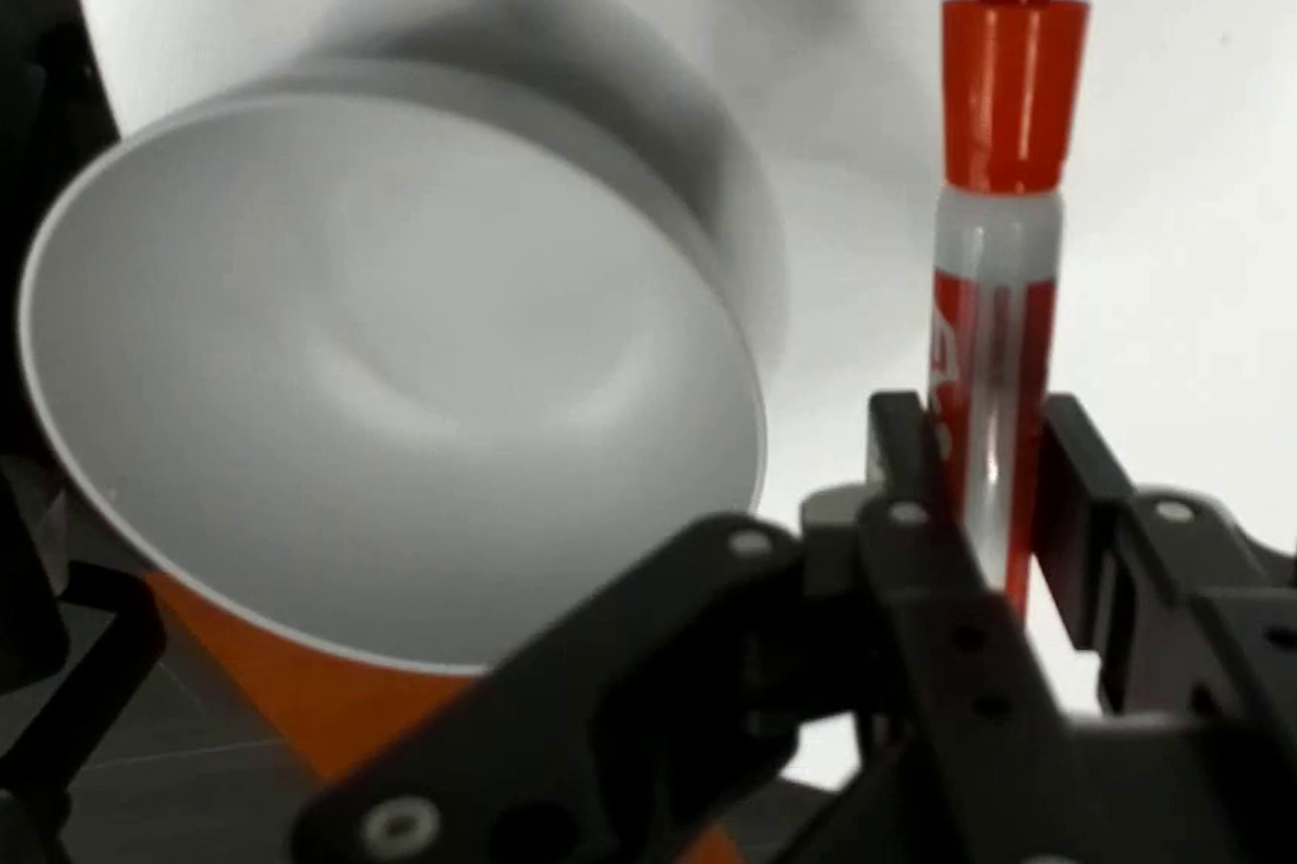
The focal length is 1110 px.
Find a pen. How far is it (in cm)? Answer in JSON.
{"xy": [1003, 252], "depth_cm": 14.1}
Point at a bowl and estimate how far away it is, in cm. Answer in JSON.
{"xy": [397, 387], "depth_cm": 32.8}
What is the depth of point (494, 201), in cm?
29.4
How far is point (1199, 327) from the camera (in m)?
0.317
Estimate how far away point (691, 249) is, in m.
0.237
